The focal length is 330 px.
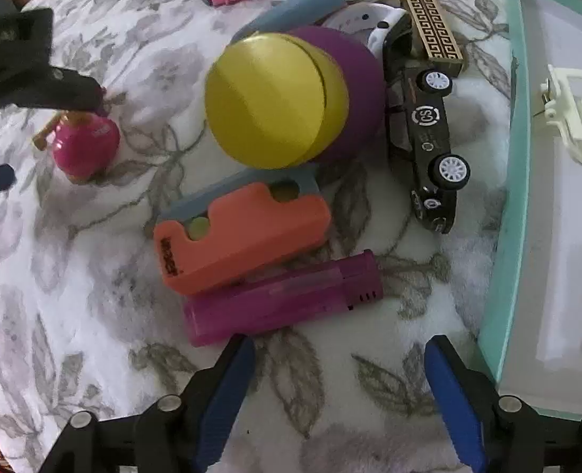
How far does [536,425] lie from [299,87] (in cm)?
10.8

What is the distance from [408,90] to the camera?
0.117 meters

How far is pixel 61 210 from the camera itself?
0.547 feet

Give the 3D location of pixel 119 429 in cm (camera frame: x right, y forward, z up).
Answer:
(-4.7, 6.6, -4.9)

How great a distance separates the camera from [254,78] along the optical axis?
0.090 m

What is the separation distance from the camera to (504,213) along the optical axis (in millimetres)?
117

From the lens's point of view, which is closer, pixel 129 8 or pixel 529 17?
pixel 529 17

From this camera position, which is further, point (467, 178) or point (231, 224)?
point (231, 224)

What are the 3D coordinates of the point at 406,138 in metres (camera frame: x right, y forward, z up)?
(0.042, 0.114, 0.038)

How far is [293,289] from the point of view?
12.2 cm

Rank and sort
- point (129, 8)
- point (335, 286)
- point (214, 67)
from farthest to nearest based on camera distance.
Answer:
point (129, 8), point (335, 286), point (214, 67)

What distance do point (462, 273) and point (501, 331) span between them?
37mm

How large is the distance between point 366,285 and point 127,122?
0.549 ft

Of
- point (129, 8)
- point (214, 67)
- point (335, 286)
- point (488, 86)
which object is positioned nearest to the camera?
point (214, 67)

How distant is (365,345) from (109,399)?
5.01 inches

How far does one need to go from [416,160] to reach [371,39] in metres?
0.068

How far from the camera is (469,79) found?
146 millimetres

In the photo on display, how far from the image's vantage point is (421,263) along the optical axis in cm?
12.4

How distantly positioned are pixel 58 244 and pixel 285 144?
15.7cm

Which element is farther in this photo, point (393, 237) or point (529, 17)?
point (529, 17)

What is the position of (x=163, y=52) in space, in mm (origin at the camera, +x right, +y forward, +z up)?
(-93, 190, 127)

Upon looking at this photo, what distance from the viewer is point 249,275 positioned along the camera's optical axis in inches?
5.02

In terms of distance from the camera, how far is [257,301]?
0.402ft
